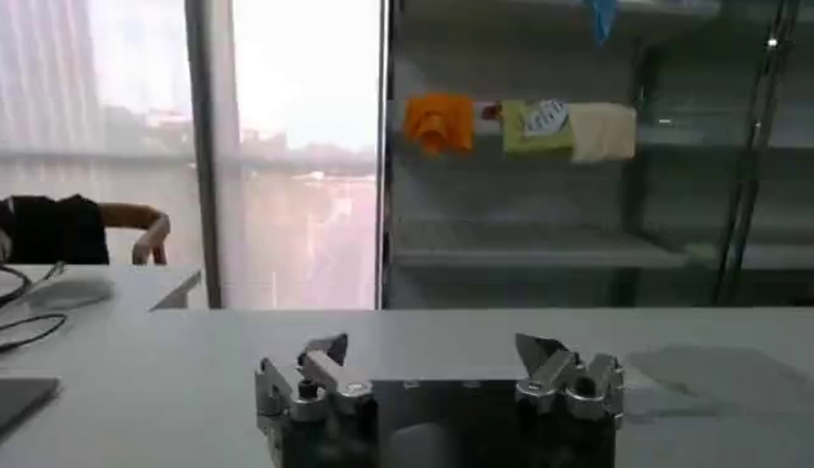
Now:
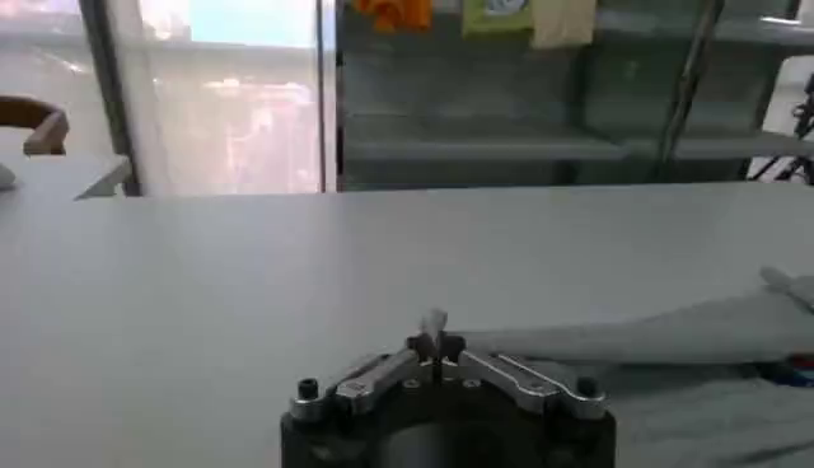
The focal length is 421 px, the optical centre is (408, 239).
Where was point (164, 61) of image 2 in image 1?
[254, 174]
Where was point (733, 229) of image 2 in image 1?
[773, 366]
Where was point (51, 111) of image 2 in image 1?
[158, 216]
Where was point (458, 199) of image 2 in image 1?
[477, 319]
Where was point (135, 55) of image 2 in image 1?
[230, 170]
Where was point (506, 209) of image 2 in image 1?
[522, 332]
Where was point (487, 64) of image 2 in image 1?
[537, 173]
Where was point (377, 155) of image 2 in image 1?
[423, 262]
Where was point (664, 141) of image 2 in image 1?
[726, 250]
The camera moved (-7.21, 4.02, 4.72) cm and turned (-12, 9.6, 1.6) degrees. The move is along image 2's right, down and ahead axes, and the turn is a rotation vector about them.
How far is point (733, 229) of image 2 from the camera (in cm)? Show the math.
Same point in image 1: (773, 366)
Lens distortion: small
Corrected for the turn = (773, 366) rotated by (12, -9.6, -1.6) degrees = (656, 258)
Shift in x = 656 - 733 = -77 px
Pixels from centre = 656 - 408 = 248 px
Depth = (focal length * move right - pixels from centre * move ahead) / shift = (421 * (-7.21) - 248 * 4.72) / (-77) = (-3035.41 - 1170.56) / (-77) = -4205.97 / (-77) = 54.6 cm
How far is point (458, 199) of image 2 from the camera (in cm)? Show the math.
Same point in image 1: (477, 319)
Lens distortion: small
Corrected for the turn = (477, 319) rotated by (12, -9.6, -1.6) degrees = (406, 228)
Shift in x = 406 - 458 = -52 px
Pixels from centre = 406 - 408 = -2 px
Depth = (focal length * move right - pixels from centre * move ahead) / shift = (421 * (-7.21) - (-2) * 4.72) / (-52) = (-3035.41 - (-9.44)) / (-52) = -3025.97 / (-52) = 58.2 cm
